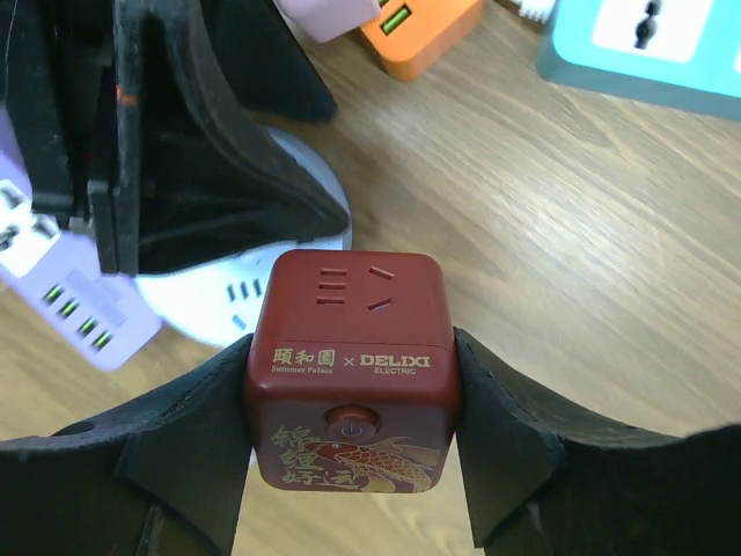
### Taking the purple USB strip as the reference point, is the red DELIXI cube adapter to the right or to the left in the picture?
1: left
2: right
2

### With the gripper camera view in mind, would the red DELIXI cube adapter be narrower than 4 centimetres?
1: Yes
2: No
2

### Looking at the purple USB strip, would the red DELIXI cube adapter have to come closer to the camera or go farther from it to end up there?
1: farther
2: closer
1

